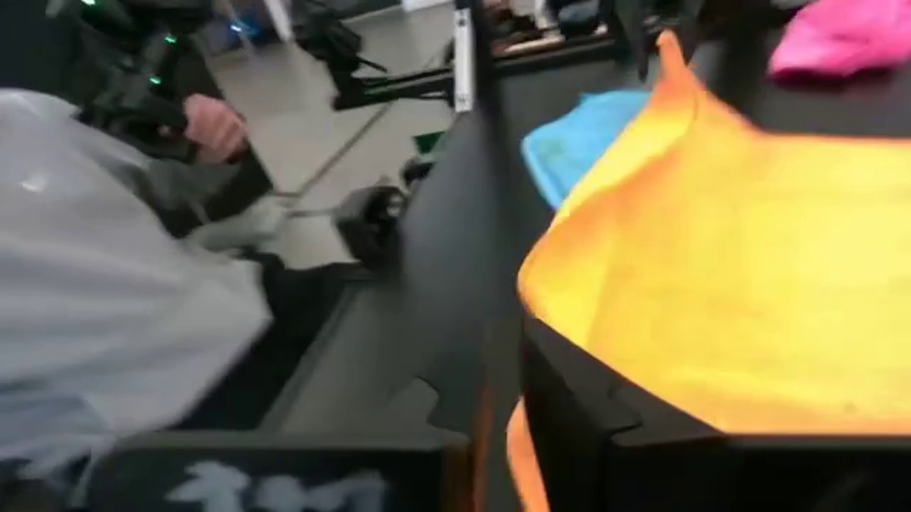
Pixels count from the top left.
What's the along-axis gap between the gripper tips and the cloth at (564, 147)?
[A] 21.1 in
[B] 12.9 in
B
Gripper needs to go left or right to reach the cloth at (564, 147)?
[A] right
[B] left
A
